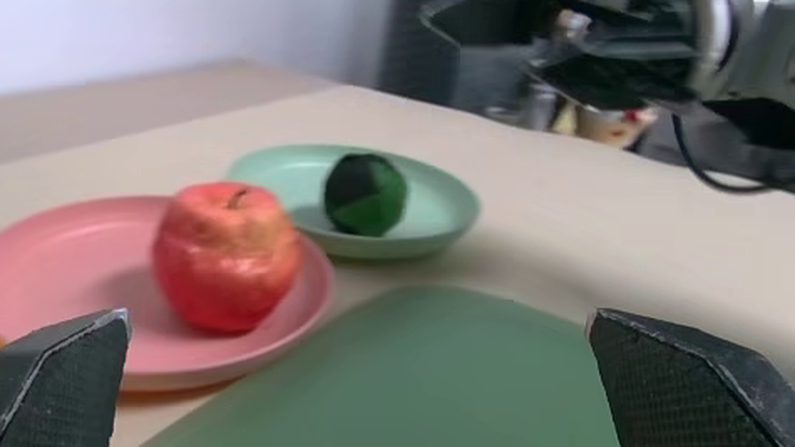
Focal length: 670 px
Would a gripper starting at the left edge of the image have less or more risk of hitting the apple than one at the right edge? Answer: More.
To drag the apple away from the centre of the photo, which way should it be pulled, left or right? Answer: Left.
